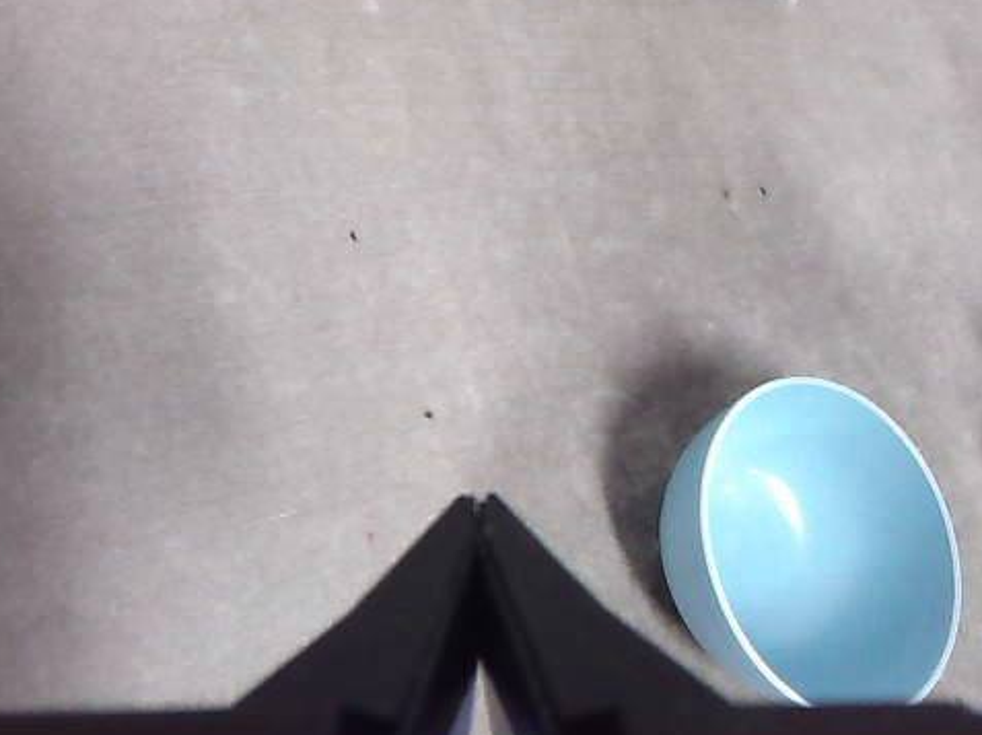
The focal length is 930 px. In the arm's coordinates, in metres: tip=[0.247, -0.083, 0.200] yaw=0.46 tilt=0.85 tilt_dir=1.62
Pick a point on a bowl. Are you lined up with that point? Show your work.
Bowl: pixel (812, 561)
Going straight down, the gripper lands at: (225, 663)
Offset right in the image ~ 0.236 m
Offset up in the image ~ 0.045 m
Image right, in the arm's axes = (cos(yaw), sin(yaw)) = (cos(0.46), sin(0.46)) = (0.896, 0.444)
Image up, in the arm's axes = (-sin(yaw), cos(yaw)) = (-0.444, 0.896)
Move = offset right * image right + offset up * image up = 0.236 * (0.896, 0.444) + 0.045 * (-0.444, 0.896) = (0.191, 0.145) m
Goal = tip + move = (0.247, -0.083) + (0.191, 0.145) = (0.438, 0.062) m
Distance to move = sqrt(0.191**2 + 0.145**2) = 0.240 m
Lined up (within 0.02 m)? 0.240 >= 0.02, so no
